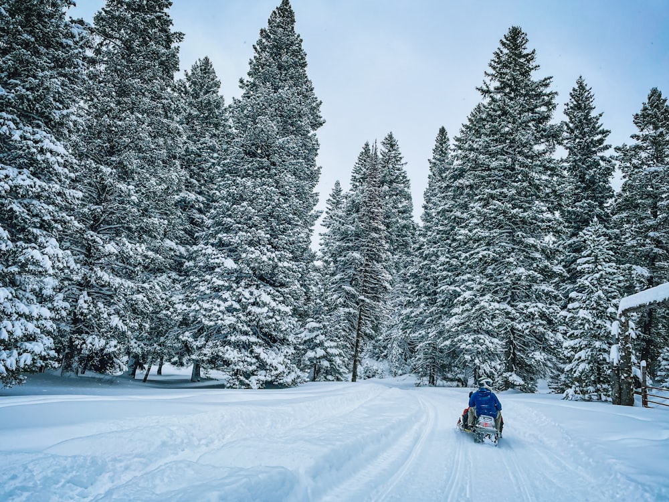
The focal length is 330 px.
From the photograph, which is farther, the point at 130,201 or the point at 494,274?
the point at 494,274

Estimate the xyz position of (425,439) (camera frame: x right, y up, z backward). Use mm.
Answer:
(2306, -4791, -8516)

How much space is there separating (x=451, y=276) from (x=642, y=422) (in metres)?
15.1

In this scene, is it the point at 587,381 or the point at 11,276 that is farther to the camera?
the point at 587,381

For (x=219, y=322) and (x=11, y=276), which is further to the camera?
(x=219, y=322)

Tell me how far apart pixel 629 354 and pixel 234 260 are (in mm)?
16684

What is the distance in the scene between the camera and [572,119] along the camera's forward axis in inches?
915

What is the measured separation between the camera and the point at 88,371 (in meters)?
17.8

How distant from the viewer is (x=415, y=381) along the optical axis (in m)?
29.7

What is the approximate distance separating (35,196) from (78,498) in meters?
9.97

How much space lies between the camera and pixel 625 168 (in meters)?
21.3

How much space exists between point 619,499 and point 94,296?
16.5 m

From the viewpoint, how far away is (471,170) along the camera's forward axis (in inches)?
847

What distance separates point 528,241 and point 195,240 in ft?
63.8

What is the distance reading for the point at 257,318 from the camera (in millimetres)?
15953

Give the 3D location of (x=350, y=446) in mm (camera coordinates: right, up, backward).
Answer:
(327, -3902, -6676)

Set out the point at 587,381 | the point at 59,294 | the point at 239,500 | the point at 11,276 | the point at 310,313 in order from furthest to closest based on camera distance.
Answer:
the point at 310,313 > the point at 587,381 > the point at 59,294 > the point at 11,276 > the point at 239,500

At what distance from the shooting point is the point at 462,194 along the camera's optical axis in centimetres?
2330

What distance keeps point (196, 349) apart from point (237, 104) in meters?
14.1

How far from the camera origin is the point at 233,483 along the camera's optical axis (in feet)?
14.6

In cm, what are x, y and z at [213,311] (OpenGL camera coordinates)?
(-559, -280, -1548)

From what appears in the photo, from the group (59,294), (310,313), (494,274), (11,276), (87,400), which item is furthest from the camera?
(310,313)

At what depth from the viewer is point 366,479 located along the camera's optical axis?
579 centimetres
